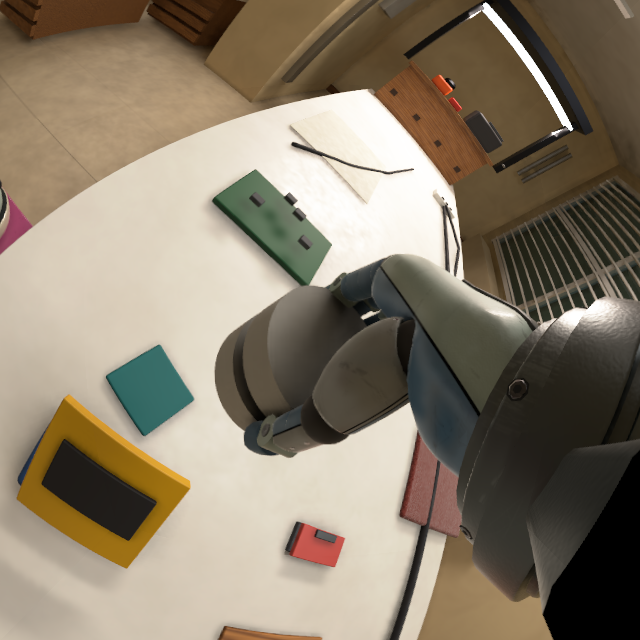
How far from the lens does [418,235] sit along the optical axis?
1.28 metres

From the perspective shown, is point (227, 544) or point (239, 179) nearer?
point (227, 544)

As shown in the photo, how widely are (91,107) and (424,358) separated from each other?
226.4cm

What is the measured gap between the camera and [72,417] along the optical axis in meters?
0.20

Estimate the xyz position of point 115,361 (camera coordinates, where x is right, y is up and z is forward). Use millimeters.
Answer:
(-289, -59, 355)

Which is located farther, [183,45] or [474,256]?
[474,256]

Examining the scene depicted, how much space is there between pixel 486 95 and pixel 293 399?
5036 millimetres

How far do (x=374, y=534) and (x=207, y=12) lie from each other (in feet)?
12.27

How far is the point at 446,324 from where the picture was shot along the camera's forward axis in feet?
0.21

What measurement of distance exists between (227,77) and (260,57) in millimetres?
400

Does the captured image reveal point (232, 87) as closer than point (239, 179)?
No

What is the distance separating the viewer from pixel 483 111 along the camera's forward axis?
10.608ft

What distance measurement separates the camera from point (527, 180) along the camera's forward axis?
11.585 ft

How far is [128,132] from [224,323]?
5.670 feet

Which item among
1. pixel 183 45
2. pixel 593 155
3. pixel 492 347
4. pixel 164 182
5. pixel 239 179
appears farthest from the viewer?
pixel 593 155

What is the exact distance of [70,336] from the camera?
1.041 feet

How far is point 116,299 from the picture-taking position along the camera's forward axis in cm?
38.2

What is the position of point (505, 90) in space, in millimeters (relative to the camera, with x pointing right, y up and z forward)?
(2683, 3319, 2854)

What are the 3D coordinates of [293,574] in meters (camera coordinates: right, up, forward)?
(-0.047, -0.447, 0.394)

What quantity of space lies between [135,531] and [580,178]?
5.88 meters

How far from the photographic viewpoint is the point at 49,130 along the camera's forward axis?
0.94m

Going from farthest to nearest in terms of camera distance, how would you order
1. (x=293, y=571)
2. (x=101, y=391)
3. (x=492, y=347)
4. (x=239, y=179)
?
(x=239, y=179), (x=293, y=571), (x=101, y=391), (x=492, y=347)

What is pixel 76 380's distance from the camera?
307 millimetres
